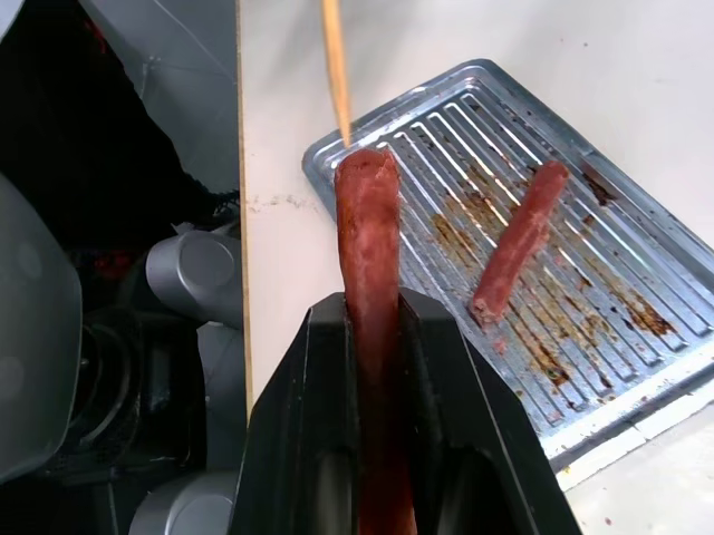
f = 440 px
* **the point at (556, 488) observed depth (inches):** 2
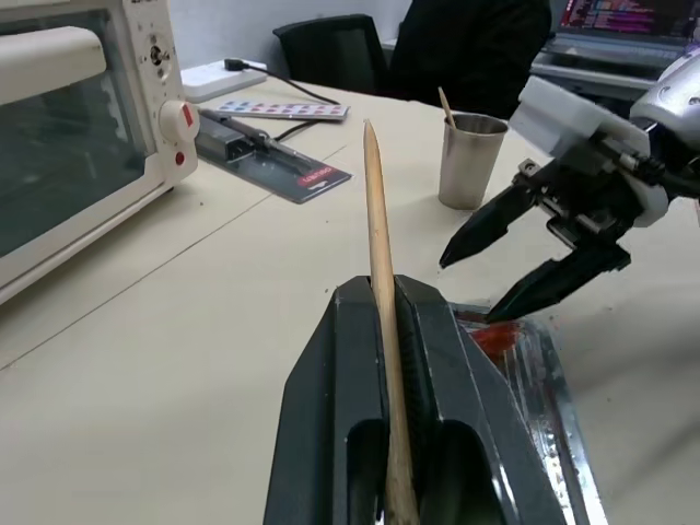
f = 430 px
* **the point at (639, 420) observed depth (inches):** 10
